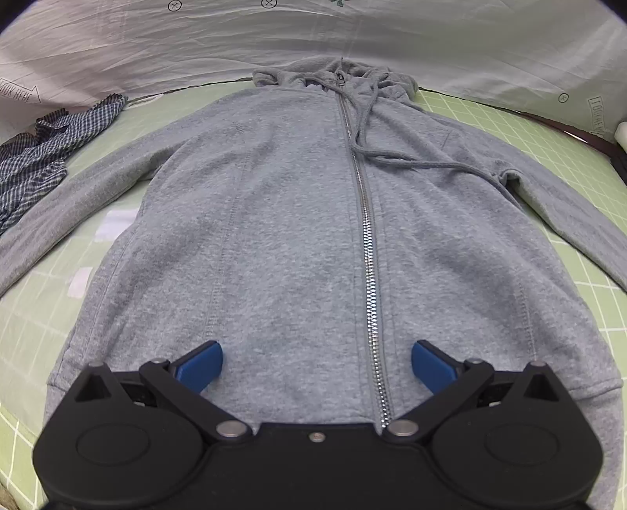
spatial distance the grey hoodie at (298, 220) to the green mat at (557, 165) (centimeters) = 40.9
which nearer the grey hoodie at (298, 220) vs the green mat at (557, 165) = grey hoodie
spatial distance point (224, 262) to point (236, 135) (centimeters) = 15.7
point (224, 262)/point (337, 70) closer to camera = point (224, 262)
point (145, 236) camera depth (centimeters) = 17.6
